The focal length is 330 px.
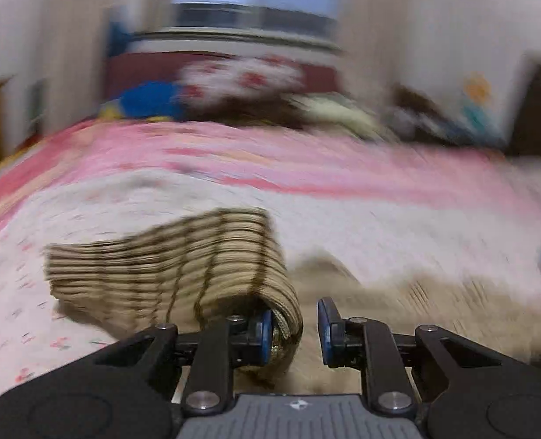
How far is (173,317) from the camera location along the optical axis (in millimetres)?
171

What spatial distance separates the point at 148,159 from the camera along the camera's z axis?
25.17 inches

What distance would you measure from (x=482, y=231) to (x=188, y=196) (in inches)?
19.43

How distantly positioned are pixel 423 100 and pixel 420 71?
35.6cm

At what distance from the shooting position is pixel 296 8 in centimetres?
199.8

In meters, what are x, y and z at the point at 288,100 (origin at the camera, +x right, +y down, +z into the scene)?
(0.091, -0.636, 1.670)

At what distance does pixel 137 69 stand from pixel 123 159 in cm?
151.2

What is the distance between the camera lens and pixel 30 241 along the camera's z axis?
311 mm

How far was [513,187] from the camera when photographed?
85.1cm

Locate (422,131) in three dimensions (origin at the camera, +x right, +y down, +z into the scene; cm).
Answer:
(86.4, -51.6, 168.5)

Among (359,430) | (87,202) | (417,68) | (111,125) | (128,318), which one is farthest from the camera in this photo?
(417,68)

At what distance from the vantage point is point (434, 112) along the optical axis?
1925 millimetres

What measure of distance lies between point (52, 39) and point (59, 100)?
0.428 m

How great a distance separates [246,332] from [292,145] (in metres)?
0.821

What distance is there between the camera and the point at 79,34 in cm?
155.2

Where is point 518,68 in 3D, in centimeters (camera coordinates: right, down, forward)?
(130.4, -82.8, 123.0)

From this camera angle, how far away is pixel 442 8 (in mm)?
1772

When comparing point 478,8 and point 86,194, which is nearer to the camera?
point 86,194

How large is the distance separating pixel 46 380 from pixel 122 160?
2.122 ft

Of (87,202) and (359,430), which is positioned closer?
(359,430)

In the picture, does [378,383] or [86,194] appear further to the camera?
[86,194]

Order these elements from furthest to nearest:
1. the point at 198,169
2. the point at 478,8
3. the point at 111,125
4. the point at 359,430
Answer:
the point at 478,8, the point at 111,125, the point at 198,169, the point at 359,430

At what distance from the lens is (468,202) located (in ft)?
2.061
